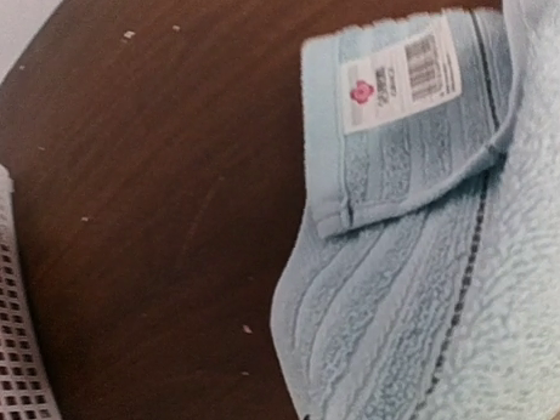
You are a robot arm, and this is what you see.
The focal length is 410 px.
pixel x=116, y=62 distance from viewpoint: 28.4 centimeters
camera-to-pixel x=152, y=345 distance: 21.5 centimeters
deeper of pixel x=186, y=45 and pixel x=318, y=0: Pixel x=186, y=45
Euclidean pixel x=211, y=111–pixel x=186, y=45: 6.1 centimeters
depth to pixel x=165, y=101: 24.5 centimeters
